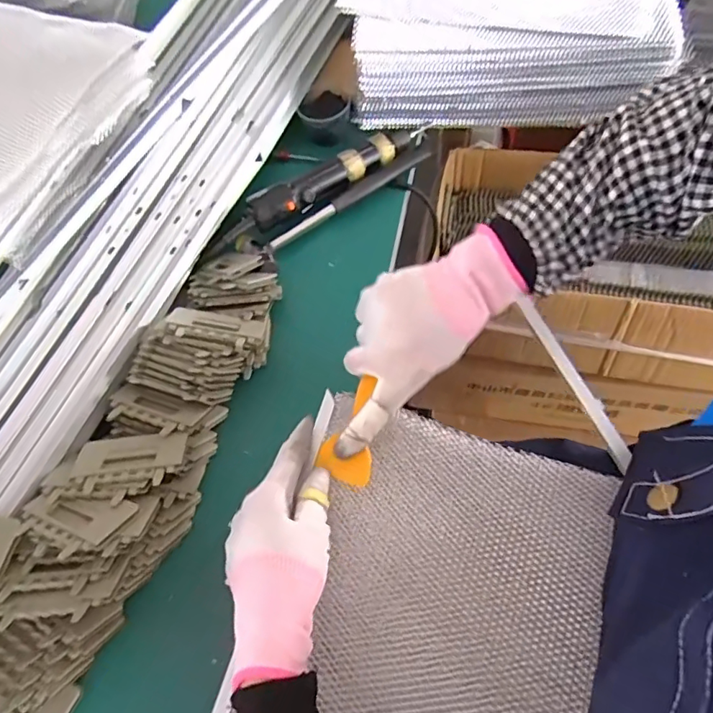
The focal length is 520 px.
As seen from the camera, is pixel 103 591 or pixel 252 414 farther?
pixel 252 414

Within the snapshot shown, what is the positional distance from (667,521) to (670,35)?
0.498 metres

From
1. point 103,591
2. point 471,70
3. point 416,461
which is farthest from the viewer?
point 471,70

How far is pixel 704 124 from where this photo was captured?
317mm

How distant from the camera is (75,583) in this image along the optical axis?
1.199 feet

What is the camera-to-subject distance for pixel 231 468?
0.477 metres

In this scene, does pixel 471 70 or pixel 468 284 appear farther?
pixel 471 70

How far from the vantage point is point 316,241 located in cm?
56.1

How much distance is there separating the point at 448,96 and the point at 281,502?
47.6cm

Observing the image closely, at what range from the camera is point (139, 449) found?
42.1 cm

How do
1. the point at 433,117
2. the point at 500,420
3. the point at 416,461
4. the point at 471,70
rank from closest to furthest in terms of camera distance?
the point at 416,461
the point at 471,70
the point at 433,117
the point at 500,420

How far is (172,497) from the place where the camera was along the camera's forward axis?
0.427 metres

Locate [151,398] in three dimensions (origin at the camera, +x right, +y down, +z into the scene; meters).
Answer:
(-0.182, 0.037, 0.459)

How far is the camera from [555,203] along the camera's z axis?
0.366m

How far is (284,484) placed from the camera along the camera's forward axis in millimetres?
374

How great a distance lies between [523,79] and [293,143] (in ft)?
0.869

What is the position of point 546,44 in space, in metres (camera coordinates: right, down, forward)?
(0.195, -0.321, 0.531)

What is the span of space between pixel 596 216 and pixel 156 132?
1.437 feet

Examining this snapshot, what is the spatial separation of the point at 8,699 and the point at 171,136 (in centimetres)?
51.3

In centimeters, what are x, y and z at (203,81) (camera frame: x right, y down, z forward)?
(-17.0, -30.4, 57.1)

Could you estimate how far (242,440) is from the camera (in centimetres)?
48.3

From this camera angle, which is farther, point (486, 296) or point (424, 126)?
point (424, 126)

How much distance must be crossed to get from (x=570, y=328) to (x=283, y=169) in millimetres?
407
